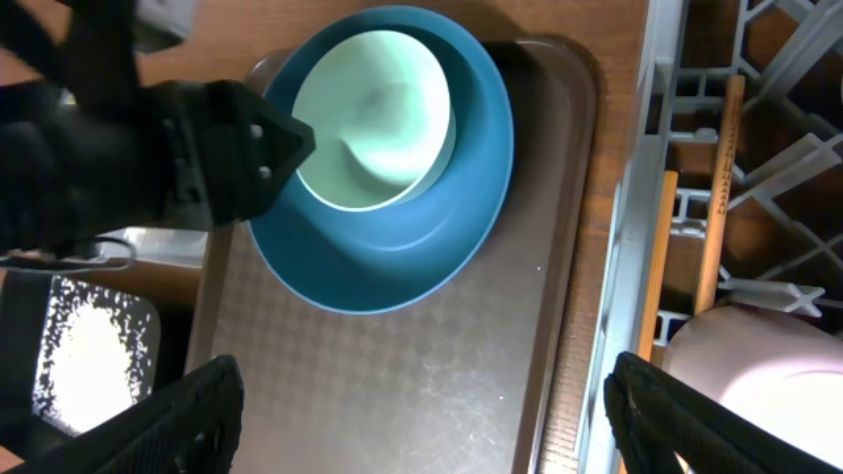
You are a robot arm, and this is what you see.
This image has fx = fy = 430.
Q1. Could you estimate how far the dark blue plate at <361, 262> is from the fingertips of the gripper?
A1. 228 millimetres.

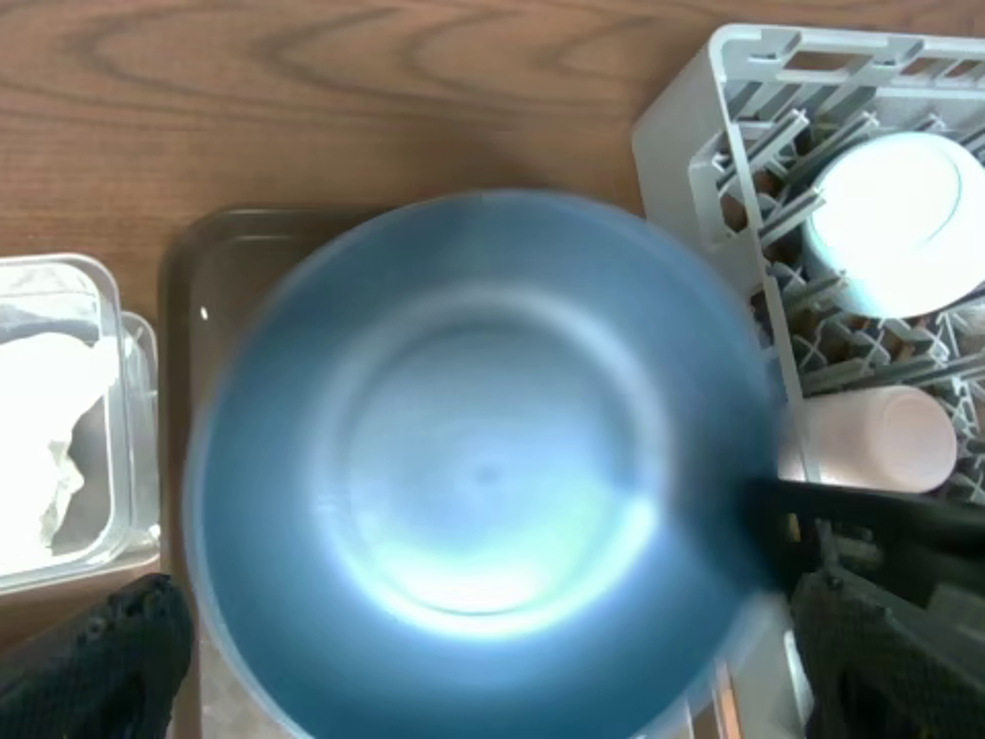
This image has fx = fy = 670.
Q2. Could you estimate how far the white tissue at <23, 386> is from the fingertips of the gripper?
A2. 328 millimetres.

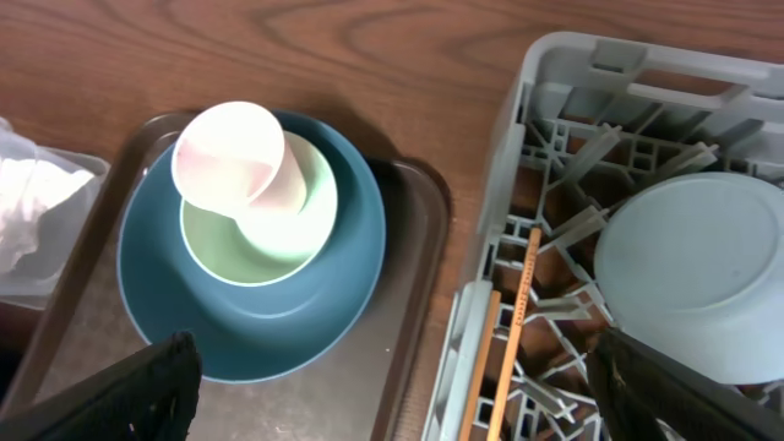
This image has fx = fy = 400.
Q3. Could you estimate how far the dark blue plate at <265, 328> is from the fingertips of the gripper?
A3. 245 millimetres.

